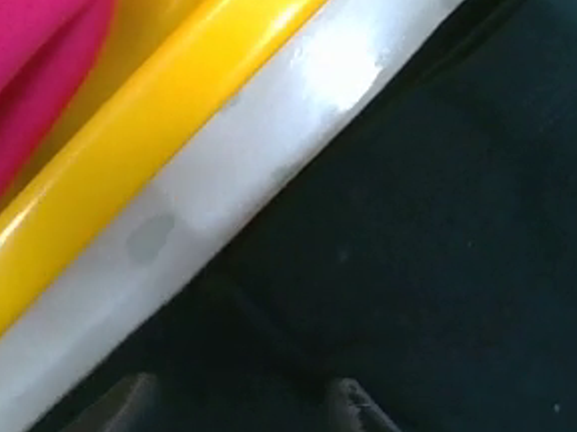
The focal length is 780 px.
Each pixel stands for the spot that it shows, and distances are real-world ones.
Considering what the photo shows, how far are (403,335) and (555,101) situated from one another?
6.2 cm

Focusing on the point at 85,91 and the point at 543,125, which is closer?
the point at 85,91

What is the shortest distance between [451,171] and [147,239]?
69 mm

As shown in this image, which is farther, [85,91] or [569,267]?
[569,267]

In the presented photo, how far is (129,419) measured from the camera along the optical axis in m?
0.12

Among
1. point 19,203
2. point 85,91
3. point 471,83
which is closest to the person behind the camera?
point 19,203

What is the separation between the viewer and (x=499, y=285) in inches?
7.21

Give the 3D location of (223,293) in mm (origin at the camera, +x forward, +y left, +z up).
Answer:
(176, 15, -18)

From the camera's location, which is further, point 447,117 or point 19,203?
point 447,117

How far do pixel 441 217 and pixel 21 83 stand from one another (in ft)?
0.33

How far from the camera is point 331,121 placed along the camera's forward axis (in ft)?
0.57

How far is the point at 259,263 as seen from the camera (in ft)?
0.58

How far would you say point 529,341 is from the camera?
0.19m

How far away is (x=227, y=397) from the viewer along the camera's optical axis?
0.589ft

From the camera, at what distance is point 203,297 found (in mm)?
176

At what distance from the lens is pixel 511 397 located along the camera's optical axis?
188 mm

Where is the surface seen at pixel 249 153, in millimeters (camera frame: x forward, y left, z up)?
(173, 9, 14)

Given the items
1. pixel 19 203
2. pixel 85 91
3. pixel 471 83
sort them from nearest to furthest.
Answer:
pixel 19 203
pixel 85 91
pixel 471 83

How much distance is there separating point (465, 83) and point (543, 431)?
8.9cm

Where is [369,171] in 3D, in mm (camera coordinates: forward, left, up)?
(174, -18, 10)

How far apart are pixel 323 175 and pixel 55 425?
8.5 centimetres

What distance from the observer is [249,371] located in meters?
0.18

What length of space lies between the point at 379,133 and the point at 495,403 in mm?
72
